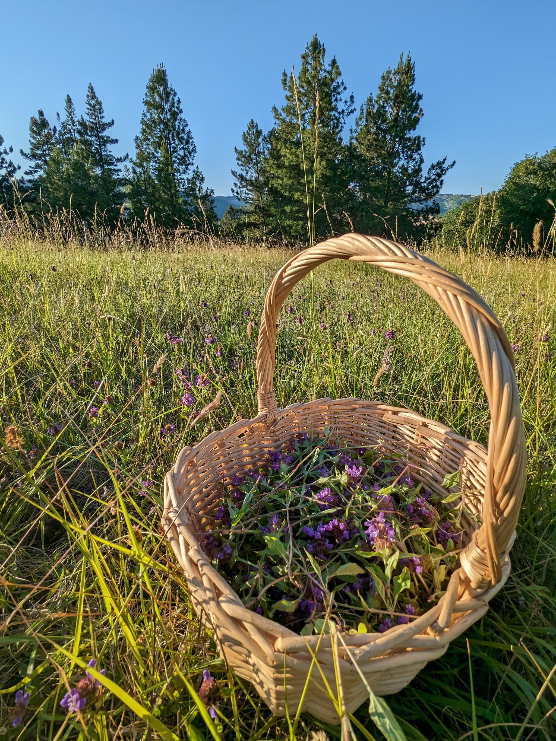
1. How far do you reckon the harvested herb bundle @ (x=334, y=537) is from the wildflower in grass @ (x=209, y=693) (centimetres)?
Around 19.5 cm
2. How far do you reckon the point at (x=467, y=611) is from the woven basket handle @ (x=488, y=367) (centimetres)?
Around 19.5 cm
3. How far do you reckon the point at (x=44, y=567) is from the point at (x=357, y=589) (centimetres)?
Around 34.9 cm
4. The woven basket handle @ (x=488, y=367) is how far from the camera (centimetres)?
Around 30.9 cm
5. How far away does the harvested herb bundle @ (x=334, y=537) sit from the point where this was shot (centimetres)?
Around 46.4 cm
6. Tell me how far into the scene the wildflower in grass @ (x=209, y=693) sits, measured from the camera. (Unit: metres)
Around 0.318 m
